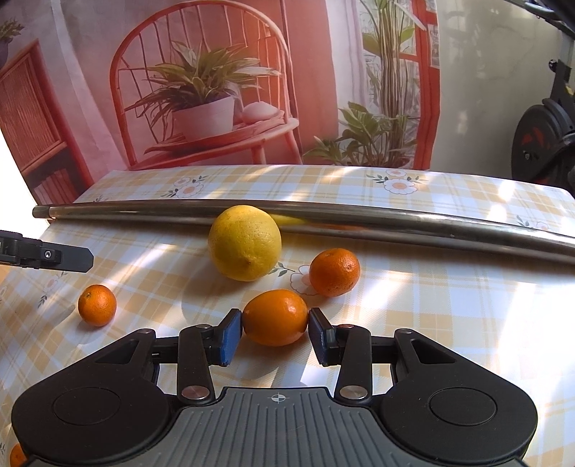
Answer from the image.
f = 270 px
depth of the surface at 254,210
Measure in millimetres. 198 mm or so.
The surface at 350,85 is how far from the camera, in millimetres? Looks like 576 mm.
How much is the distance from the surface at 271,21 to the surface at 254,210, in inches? Just about 20.5 in.
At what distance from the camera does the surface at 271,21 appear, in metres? Somewhere near 0.424 m.
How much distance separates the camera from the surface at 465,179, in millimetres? 273 mm or so.
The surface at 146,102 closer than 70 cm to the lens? yes
